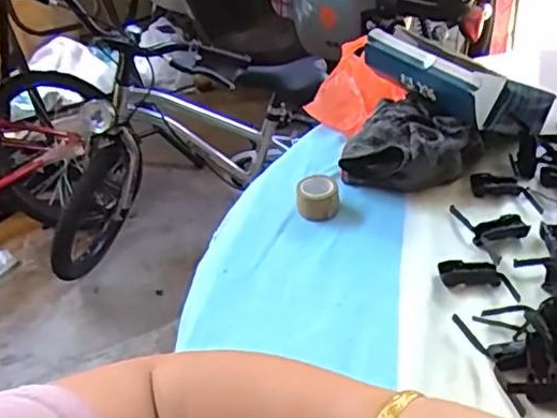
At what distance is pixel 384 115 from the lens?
2.041 ft

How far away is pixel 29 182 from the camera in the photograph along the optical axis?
1.93 meters

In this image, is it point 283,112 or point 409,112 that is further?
point 283,112

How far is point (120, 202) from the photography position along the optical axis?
1.78 meters

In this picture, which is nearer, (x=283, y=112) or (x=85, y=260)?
(x=283, y=112)

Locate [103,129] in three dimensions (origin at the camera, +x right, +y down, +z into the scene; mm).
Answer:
(-407, -187, 1499)

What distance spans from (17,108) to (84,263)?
1.03 metres

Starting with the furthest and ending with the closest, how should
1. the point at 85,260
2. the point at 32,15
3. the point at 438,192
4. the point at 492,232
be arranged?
the point at 32,15 > the point at 85,260 > the point at 438,192 > the point at 492,232

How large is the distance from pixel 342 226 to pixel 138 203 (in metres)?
1.73

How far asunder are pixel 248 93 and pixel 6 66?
36.89 inches

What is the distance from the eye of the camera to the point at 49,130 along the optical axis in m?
2.07

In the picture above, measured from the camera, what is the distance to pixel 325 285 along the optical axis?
49.5 centimetres

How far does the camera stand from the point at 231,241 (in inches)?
21.60

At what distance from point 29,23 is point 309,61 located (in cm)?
110.7

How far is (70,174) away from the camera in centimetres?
204.7

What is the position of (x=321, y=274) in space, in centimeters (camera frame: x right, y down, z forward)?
(3.5, 5.3, 50.4)

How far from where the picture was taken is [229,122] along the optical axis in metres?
1.63

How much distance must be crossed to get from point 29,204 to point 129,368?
157.1cm

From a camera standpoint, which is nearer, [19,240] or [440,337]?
[440,337]

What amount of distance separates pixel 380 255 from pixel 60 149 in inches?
65.56

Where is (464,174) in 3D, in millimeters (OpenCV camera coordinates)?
(180, -34, 602)

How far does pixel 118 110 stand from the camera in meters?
1.54

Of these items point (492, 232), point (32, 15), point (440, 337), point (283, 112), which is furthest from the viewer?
point (32, 15)
